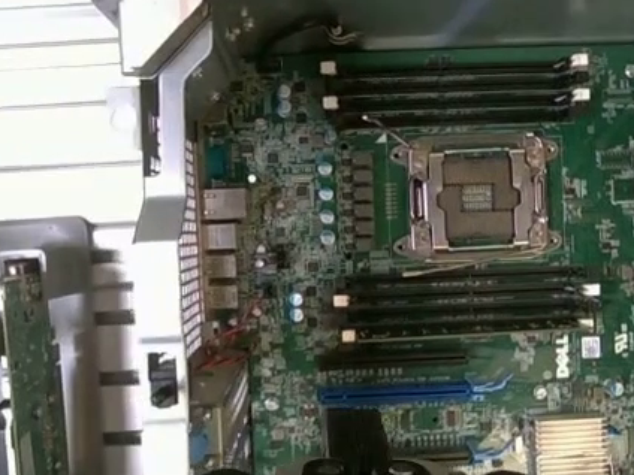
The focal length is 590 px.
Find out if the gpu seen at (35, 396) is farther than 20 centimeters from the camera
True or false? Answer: True.
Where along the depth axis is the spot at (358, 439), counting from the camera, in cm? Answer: 13.9 centimeters.
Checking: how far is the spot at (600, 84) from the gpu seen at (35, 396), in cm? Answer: 37.4 centimeters.
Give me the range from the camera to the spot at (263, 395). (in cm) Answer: 35.7 centimeters.
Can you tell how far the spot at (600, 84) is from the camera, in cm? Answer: 35.9 centimeters.
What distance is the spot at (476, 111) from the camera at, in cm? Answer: 35.7 centimeters.
